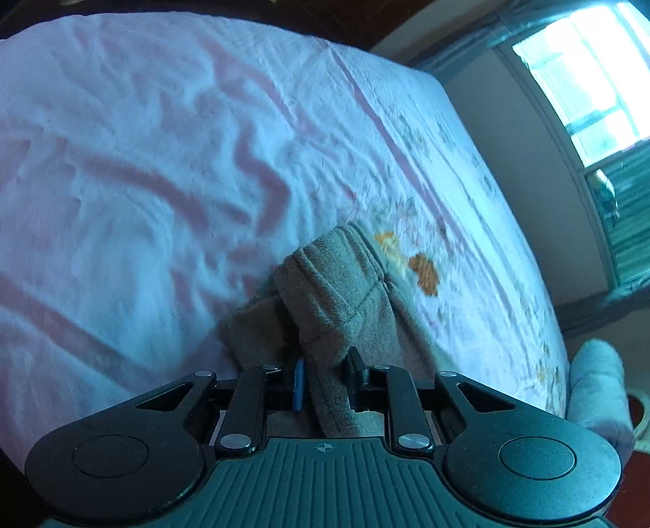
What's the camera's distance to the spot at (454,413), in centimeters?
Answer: Approximately 7cm.
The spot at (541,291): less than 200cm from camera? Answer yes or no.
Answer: Yes.
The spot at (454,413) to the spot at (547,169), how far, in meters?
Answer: Approximately 1.72m.
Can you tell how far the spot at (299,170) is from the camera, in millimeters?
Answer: Approximately 253mm.
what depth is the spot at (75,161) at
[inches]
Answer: Approximately 5in.
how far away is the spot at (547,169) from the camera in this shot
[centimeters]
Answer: Approximately 120cm.
